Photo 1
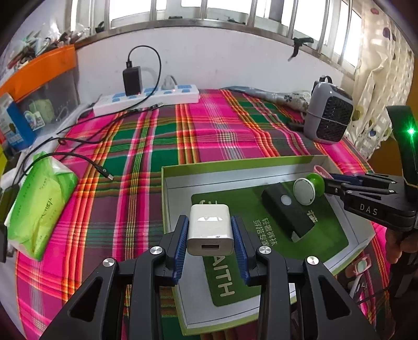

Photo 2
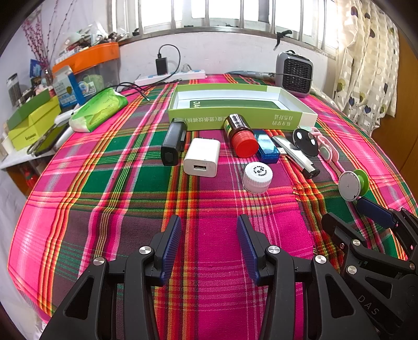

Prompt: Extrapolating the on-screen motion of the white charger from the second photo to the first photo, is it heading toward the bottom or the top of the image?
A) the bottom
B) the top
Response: A

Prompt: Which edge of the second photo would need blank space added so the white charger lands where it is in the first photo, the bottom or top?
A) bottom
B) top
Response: B

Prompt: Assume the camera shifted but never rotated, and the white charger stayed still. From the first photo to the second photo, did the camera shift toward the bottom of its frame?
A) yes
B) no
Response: A

